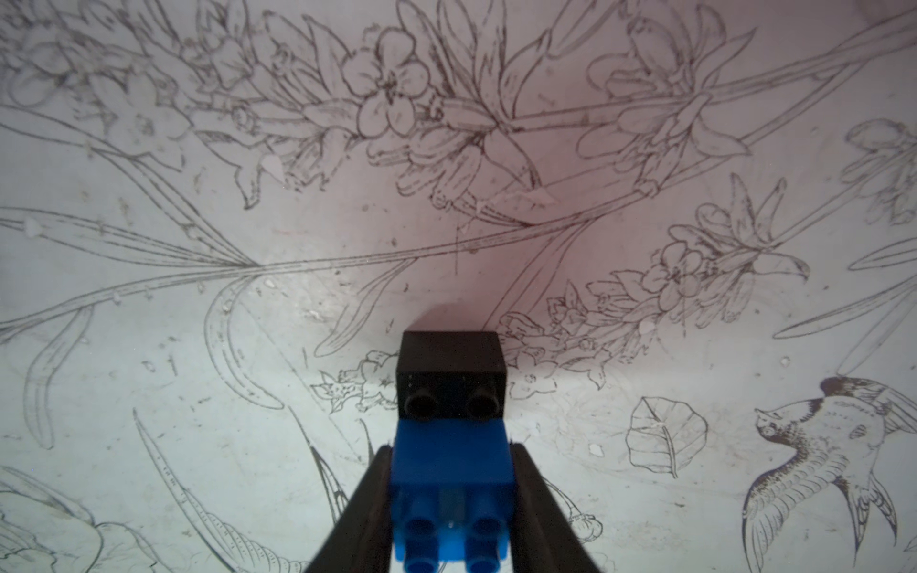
> If the end effector wanted to touch the black brick @ (x=452, y=369), how should it shift along each of its own axes (m)? Number only. Count left and up and forward as positive.
[0.000, 0.025, 0.009]
> Give the distance from the end effector fingertips to the blue brick @ (x=450, y=477). (Unit: m) Number only.
0.017
